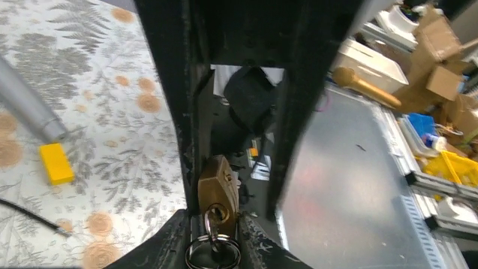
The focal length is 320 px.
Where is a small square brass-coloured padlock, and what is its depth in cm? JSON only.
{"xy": [218, 186], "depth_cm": 12.4}
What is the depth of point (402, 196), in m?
0.697
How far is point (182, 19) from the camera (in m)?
0.101
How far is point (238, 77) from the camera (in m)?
0.427
